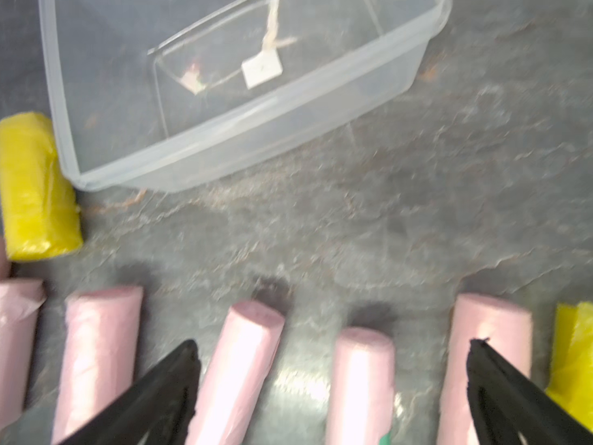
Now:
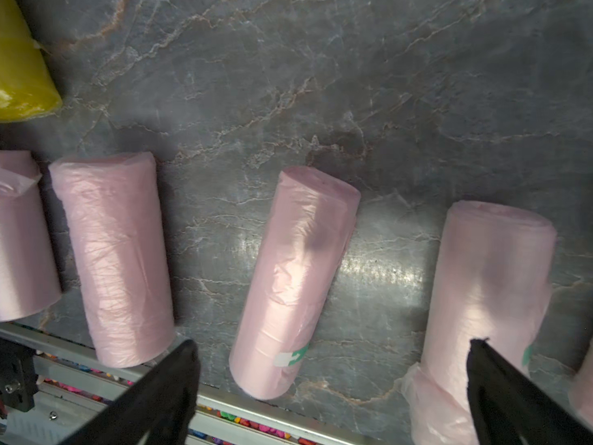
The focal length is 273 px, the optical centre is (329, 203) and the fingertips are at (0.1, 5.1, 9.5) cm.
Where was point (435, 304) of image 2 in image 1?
[328, 409]
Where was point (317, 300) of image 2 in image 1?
[246, 405]
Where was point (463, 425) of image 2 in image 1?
out of view
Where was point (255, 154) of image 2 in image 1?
[217, 290]
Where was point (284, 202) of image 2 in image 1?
[230, 327]
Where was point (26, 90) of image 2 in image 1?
[62, 240]
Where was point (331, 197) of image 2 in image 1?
[260, 326]
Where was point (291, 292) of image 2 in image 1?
[227, 400]
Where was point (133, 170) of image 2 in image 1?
[127, 301]
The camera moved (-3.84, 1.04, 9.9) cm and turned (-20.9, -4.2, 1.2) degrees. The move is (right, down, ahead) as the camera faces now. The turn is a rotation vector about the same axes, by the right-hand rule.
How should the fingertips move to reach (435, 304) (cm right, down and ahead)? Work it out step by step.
Match in image 1: (328, 409)
Lens distortion: small
Without the rotation = (328, 409) rotated by (20.9, 4.2, -1.2) degrees = (349, 282)
Parallax in x = 349 - 435 = -86 px
Pixels from centre = 349 - 329 = 20 px
Depth = (focal length * move right - pixels from centre * move ahead) / parallax = (273 * (-3.84) - 20 * 9.9) / (-86) = (-1048.32 - 198) / (-86) = -1246.32 / (-86) = 14.5 cm
Right of the camera ≈ 5.6 cm
Down from the camera ≈ 5.0 cm
Offset = (right, down, depth) - fingertips = (5.6, 5.0, 14.5) - (0.1, 5.1, 9.5) = (5.5, -0.1, 5.0) cm
Between the fingers? no
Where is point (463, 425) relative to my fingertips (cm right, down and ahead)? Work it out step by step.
Match in image 1: out of view, so can't triangulate
Depth by eye ≈ 13.8 cm
Right of the camera ≈ 6.8 cm
Down from the camera ≈ 10.5 cm
Offset = (right, down, depth) - fingertips = (6.8, 10.5, 13.8) - (0.1, 5.1, 9.5) = (6.7, 5.4, 4.3) cm
Between the fingers? no
